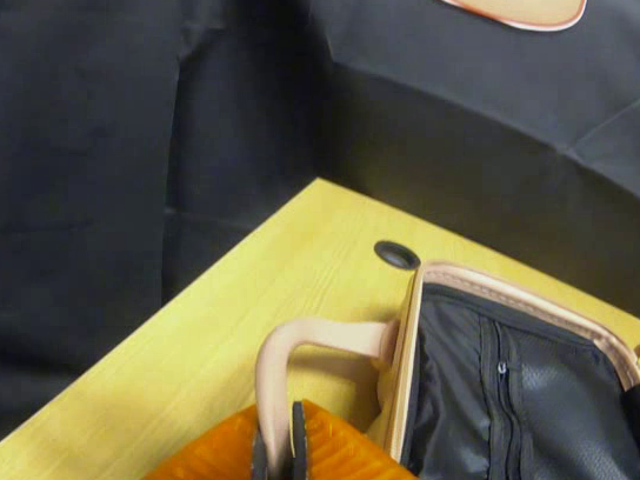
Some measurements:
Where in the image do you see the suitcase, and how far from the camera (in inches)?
(541,406), 6 inches

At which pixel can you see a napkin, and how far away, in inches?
Not visible

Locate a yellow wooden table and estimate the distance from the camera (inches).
(153,382), 5 inches

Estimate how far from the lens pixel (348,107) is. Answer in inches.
16 inches

